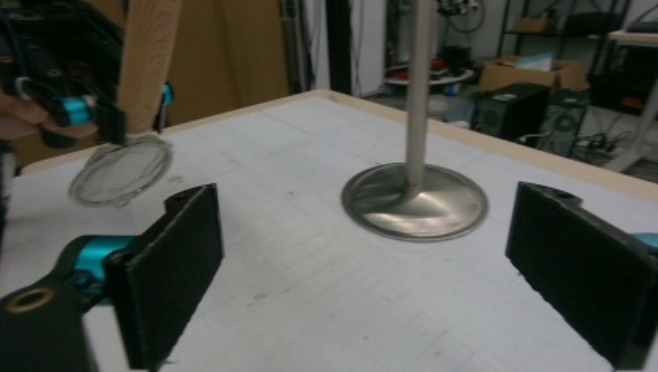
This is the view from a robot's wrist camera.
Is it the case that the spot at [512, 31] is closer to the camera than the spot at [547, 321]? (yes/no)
no
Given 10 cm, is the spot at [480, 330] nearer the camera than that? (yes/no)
no
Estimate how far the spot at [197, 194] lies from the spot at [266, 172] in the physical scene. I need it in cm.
34.4 cm
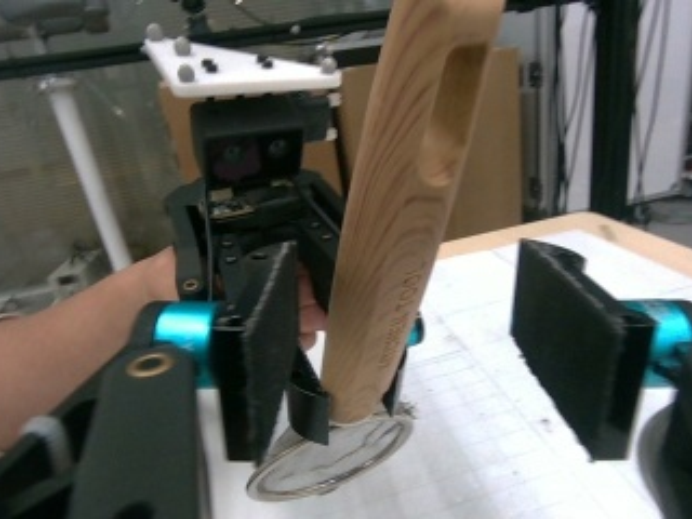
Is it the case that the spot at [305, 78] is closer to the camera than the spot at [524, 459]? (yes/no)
yes
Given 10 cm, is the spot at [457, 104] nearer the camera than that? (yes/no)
yes
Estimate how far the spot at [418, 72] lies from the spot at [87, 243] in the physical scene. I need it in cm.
269.6 cm
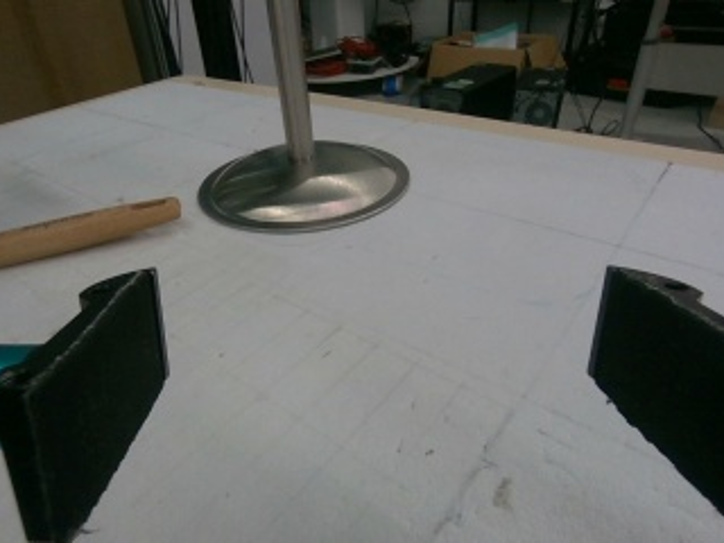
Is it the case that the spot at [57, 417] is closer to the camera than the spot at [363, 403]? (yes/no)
yes
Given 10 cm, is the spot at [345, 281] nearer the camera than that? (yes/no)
no
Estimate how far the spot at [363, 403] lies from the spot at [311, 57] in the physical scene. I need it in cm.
315.8 cm
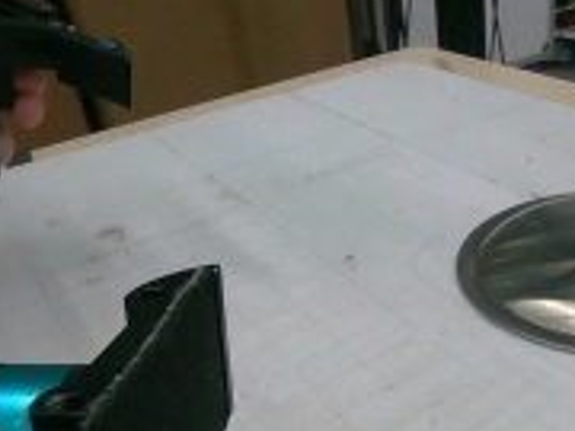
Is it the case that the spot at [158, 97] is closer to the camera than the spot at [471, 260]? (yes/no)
no
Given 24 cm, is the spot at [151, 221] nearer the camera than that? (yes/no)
no
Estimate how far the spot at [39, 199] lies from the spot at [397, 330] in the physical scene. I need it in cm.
30.8 cm
